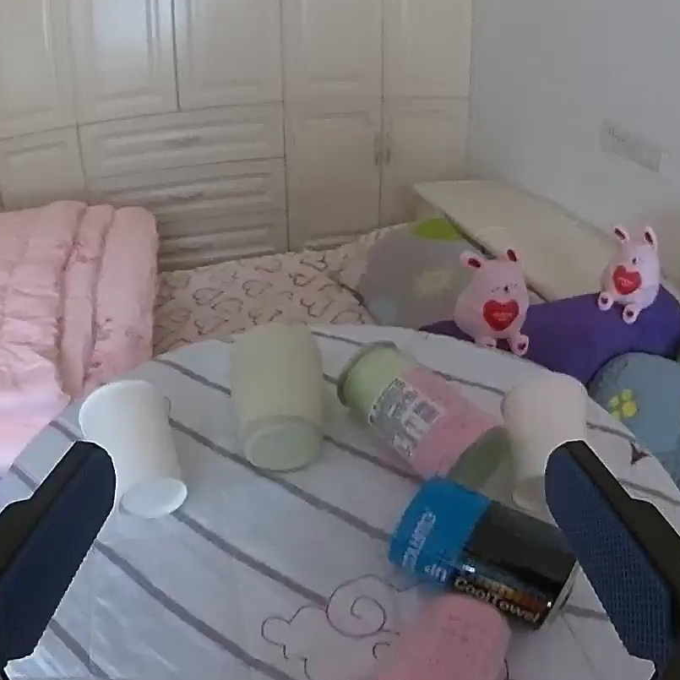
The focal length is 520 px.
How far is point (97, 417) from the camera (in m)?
0.347
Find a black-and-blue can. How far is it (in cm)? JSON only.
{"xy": [486, 560], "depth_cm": 25.3}
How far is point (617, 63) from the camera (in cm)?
121.2
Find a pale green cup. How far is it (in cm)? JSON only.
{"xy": [275, 408], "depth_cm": 36.7}
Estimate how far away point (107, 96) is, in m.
1.720
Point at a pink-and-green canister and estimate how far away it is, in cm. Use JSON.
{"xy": [423, 416], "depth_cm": 35.5}
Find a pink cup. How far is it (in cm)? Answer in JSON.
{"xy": [444, 678], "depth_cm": 19.1}
